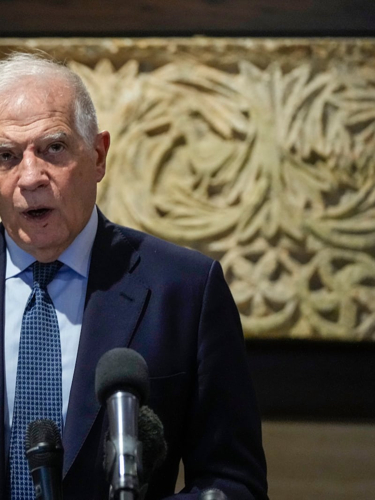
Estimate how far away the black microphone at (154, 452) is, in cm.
360.7
